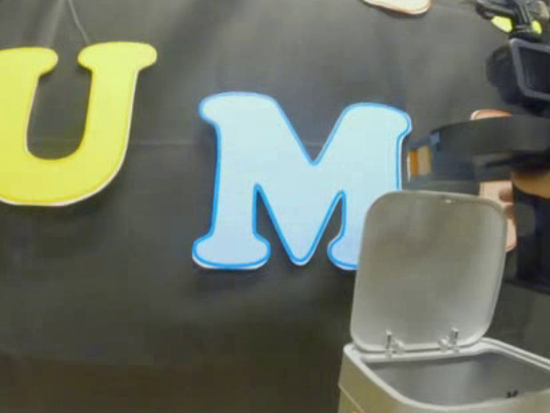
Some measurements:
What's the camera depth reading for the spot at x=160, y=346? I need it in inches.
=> 26.3in
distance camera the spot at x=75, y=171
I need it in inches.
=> 26.2in
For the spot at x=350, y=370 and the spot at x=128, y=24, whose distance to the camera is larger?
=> the spot at x=128, y=24
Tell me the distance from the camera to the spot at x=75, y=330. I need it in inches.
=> 25.5in
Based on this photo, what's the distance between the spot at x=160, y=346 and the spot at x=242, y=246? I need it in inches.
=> 9.5in
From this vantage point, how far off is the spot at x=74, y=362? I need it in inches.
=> 25.3in
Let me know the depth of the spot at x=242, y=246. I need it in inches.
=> 27.9in
